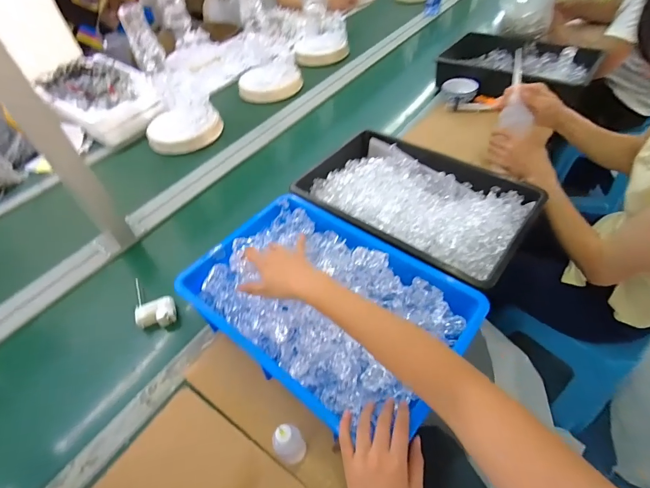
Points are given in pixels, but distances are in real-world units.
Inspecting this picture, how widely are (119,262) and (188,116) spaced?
45.9 centimetres

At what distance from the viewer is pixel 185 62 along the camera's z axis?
4.276 ft

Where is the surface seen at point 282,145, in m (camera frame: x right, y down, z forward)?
(-0.152, -0.350, 1.282)

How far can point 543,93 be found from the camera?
72.4cm

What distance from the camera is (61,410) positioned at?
2.420 feet

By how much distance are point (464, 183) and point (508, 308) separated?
386mm

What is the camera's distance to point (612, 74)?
3.953 feet

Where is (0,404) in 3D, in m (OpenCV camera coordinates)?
(-0.605, 0.299, 0.672)

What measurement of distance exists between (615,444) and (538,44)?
4.001ft

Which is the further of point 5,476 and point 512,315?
point 512,315

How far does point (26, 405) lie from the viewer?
69.9cm

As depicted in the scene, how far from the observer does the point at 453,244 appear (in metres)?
0.59

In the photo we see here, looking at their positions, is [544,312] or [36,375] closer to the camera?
[36,375]

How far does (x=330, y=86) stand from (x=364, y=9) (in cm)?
89.6

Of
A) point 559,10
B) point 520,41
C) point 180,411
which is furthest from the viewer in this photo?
point 559,10

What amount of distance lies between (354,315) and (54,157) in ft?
1.91

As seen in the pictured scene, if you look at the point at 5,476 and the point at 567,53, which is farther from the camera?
the point at 567,53

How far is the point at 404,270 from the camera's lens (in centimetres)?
57.6

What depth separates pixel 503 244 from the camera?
59.5 centimetres

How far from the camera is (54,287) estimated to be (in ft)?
2.41

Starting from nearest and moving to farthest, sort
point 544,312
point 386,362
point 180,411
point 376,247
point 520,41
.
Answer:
1. point 386,362
2. point 180,411
3. point 376,247
4. point 544,312
5. point 520,41

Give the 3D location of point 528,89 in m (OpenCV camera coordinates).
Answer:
(0.410, -0.311, 0.725)

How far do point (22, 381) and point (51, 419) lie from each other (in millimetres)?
97
